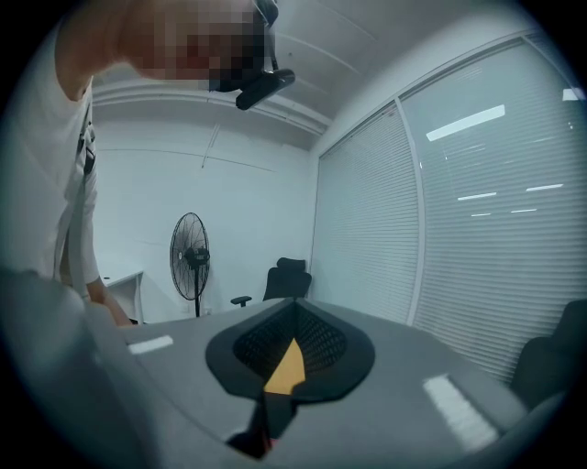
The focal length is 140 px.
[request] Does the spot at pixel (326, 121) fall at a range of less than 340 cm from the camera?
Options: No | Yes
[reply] Yes
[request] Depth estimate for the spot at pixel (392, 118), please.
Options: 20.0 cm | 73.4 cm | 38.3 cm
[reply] 73.4 cm
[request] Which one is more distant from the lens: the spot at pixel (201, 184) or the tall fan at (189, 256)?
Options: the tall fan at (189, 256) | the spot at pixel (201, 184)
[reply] the spot at pixel (201, 184)
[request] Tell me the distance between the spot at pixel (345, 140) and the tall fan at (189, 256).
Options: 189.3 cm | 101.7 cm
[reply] 189.3 cm
